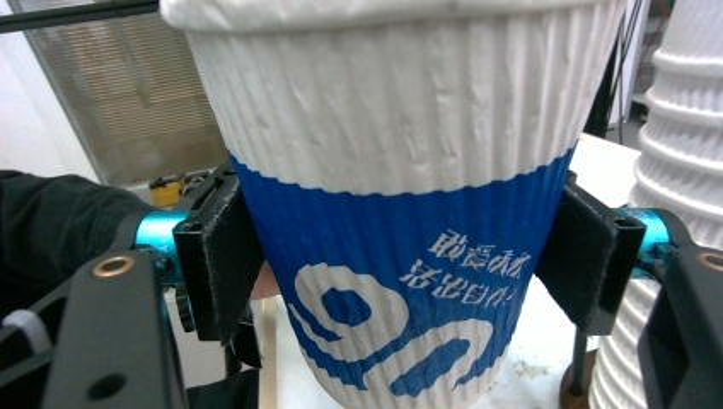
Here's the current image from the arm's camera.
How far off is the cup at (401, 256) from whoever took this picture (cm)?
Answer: 6.8 centimetres
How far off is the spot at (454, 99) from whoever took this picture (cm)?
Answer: 5.3 centimetres
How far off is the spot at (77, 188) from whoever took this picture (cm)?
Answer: 32.2 centimetres
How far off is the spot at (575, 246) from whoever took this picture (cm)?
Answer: 8.9 centimetres
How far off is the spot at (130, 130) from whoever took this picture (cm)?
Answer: 223.0 centimetres
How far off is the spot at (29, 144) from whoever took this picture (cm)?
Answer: 202.0 centimetres
